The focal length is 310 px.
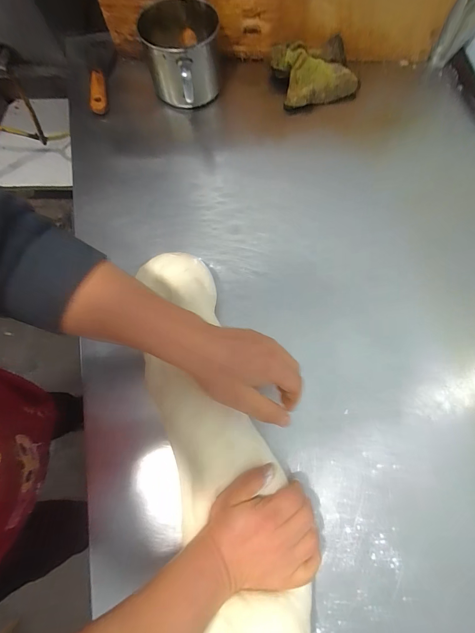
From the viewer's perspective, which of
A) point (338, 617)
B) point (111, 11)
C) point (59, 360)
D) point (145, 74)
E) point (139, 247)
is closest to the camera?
point (338, 617)

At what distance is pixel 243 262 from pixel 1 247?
31.4 centimetres

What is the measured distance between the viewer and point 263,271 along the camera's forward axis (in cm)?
49.2

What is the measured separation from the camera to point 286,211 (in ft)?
1.68

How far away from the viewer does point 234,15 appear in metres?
0.58

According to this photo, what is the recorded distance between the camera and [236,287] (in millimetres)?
487

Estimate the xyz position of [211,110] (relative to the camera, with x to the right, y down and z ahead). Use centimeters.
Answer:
(-5.1, -40.7, 62.0)

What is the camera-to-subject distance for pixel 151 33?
0.58 metres

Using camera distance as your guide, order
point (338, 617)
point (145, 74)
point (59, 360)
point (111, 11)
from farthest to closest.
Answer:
point (59, 360) → point (145, 74) → point (111, 11) → point (338, 617)

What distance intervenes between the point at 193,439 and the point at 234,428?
0.05 m

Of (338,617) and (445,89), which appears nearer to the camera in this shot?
(338,617)

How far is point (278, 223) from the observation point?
50.8 centimetres

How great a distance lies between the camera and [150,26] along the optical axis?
568mm

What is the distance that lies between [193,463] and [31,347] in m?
1.27

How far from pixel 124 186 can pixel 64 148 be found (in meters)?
1.03

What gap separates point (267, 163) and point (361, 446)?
0.51 meters

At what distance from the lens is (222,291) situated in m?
0.49

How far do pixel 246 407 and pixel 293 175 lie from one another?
0.42 meters

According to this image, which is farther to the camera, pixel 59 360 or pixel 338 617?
pixel 59 360

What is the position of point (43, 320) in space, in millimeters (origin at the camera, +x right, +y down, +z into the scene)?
(-180, 4, 297)

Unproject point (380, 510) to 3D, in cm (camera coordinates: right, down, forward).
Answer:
(18.4, 24.9, 39.7)

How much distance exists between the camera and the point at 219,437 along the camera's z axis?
14.16 inches

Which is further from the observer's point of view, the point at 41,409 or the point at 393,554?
the point at 41,409
